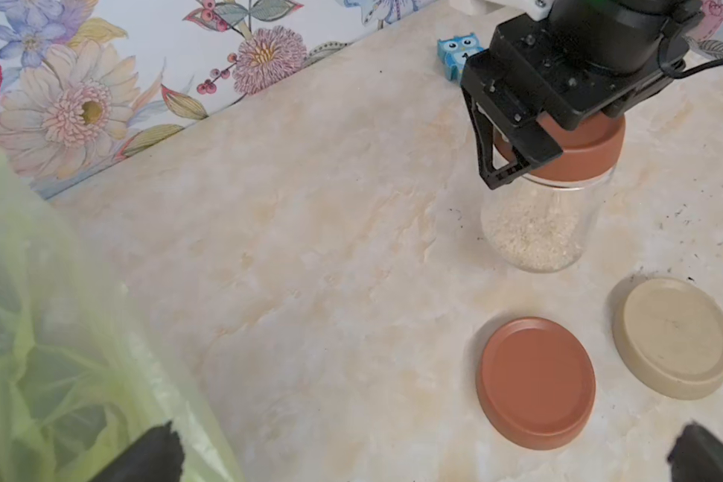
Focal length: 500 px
Sliding the jar at pixel [552, 211] straight sideways out of the frame, which way is the shorter trip, left or right?

Right.

In a horizontally flipped, selfie-style version of this photo, is the lid at pixel [537, 372] on the left or right?

Left.

